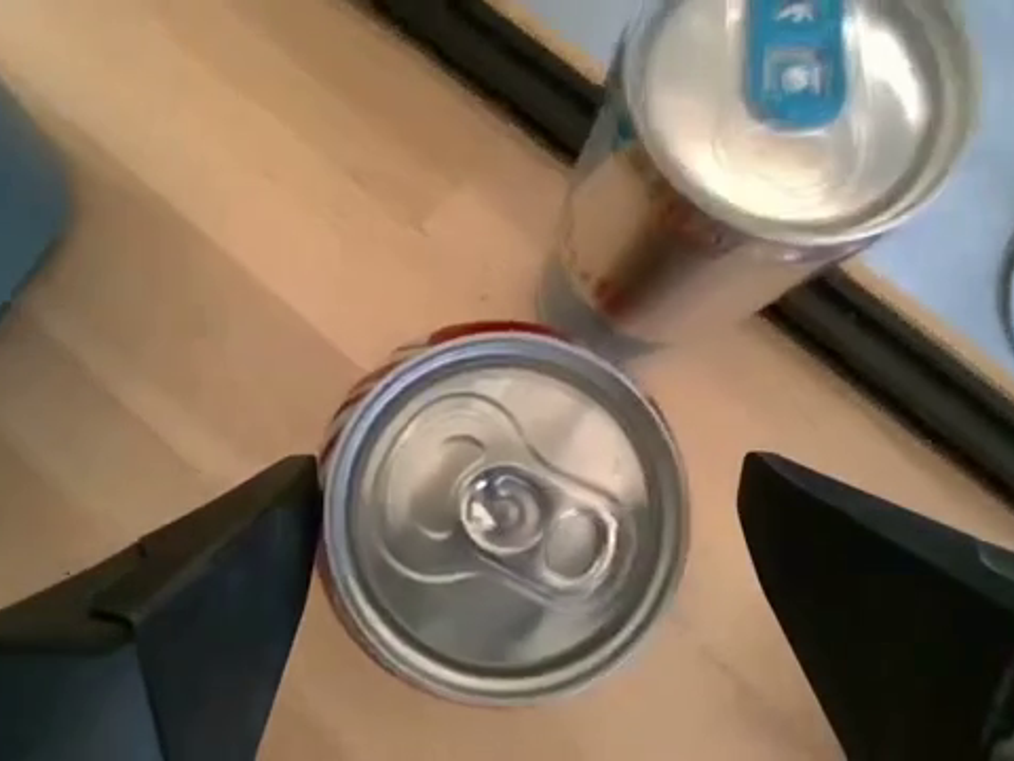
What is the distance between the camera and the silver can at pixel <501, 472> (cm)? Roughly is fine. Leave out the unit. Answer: 11
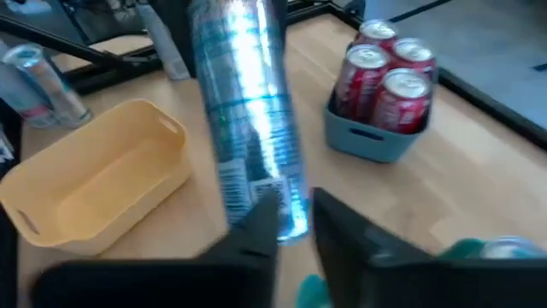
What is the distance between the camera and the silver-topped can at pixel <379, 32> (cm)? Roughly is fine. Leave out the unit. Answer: 41
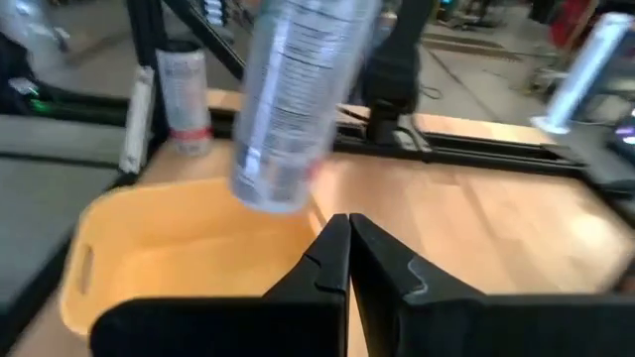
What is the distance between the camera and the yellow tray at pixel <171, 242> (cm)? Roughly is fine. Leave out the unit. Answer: 35
